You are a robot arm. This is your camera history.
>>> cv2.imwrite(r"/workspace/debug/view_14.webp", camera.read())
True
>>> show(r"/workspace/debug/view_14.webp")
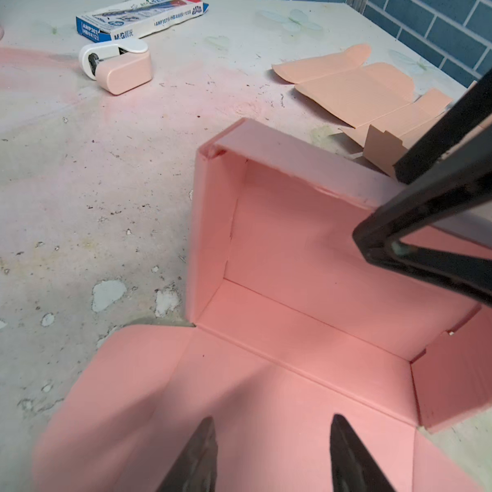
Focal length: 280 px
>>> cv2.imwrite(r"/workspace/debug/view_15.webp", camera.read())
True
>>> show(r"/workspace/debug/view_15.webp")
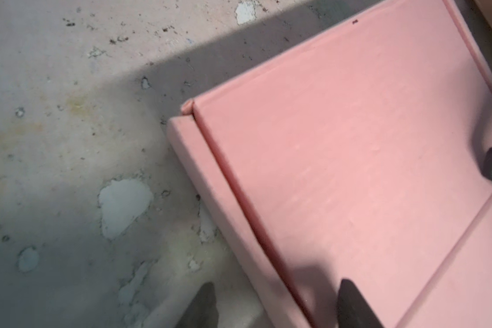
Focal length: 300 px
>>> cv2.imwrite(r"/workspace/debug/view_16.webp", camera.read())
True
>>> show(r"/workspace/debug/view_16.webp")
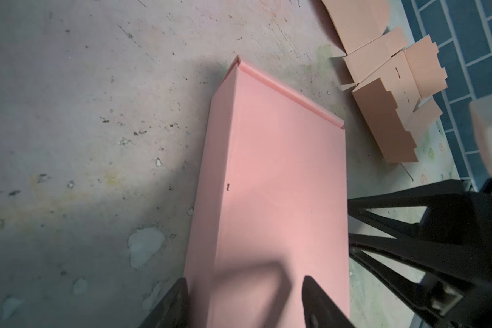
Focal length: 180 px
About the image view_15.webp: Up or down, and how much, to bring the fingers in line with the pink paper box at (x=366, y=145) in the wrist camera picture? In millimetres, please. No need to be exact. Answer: 28 mm up
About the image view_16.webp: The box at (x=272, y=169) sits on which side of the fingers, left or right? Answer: Right
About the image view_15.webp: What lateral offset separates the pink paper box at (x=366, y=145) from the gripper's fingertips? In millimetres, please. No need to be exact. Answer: 37 mm right
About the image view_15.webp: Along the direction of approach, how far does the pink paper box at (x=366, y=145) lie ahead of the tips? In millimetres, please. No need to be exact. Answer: 38 mm
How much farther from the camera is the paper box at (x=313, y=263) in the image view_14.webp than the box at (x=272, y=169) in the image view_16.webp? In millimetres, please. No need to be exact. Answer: 53 mm
